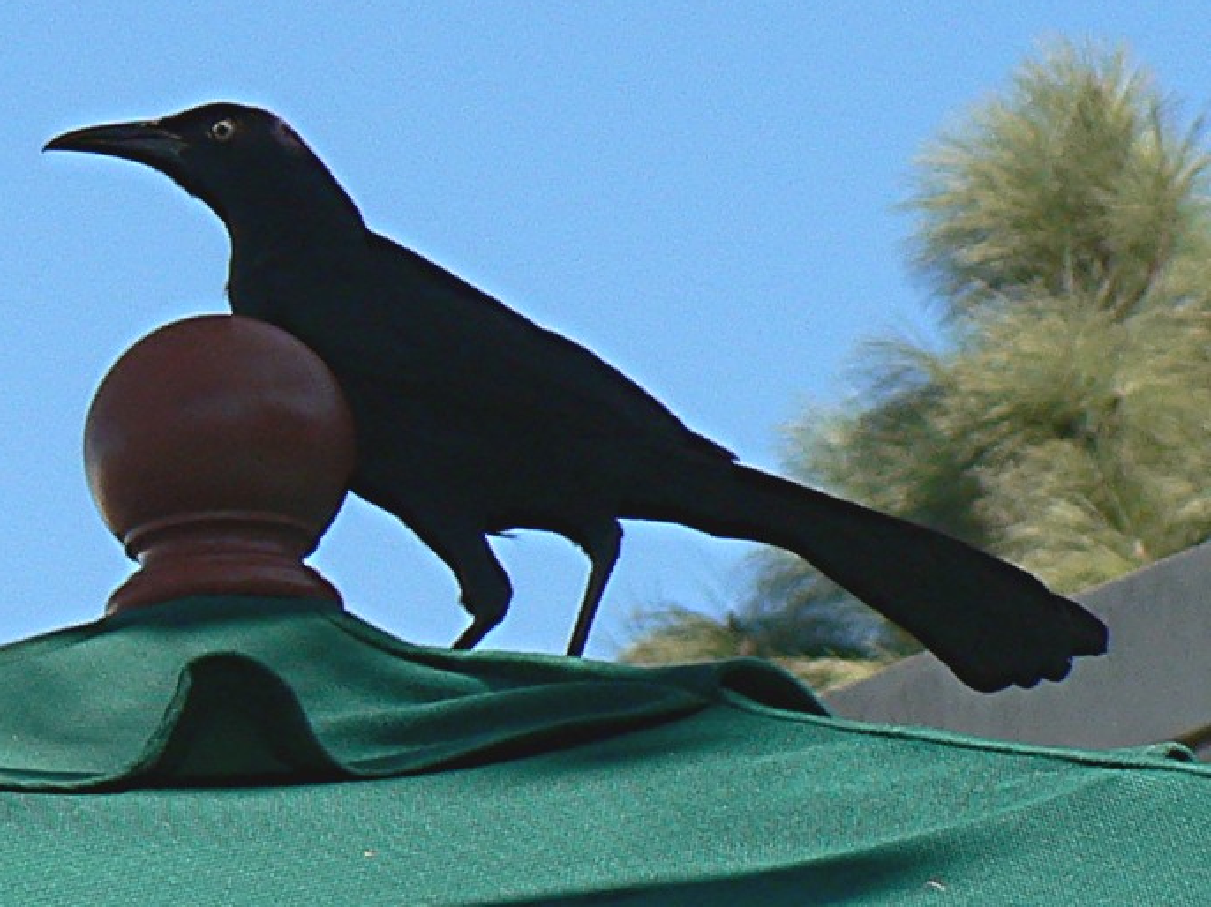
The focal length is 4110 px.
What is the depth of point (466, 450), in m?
1.503
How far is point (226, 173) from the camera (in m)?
1.580
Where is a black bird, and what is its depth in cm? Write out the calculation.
Location: (549, 413)
Edges: (46, 149), (1053, 678)
Span in the image = sqrt((1053 - 46)**2 + (678 - 149)**2) = 1137 px
True span ~ 41.9 cm
Depth = focal length * true span / span in the image = 4110 * 41.9 / 1137 = 151.5 cm
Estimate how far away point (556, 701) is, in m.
1.199
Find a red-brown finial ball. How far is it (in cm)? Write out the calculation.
Location: (218, 461)
Edges: (214, 592), (221, 316)
Span in the image = sqrt((221 - 214)**2 + (592 - 316)**2) = 276 px
True span ~ 8.8 cm
Depth = focal length * true span / span in the image = 4110 * 8.8 / 276 = 131.0 cm
